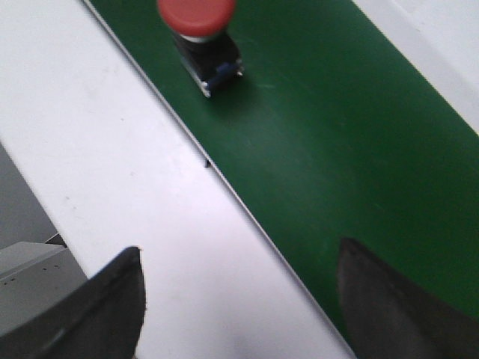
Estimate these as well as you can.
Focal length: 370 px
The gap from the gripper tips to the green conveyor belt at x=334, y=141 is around fifteen centimetres.
